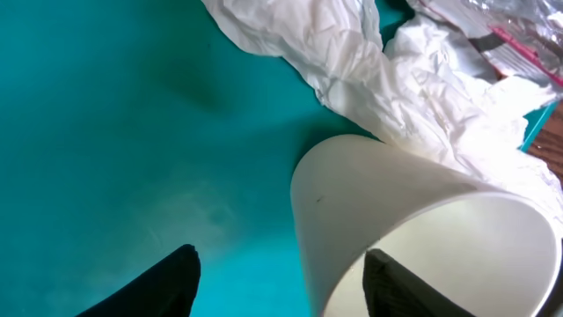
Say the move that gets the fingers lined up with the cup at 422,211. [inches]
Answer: Right by 1.4 inches, up by 1.2 inches
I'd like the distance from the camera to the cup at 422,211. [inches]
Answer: 2.7 inches
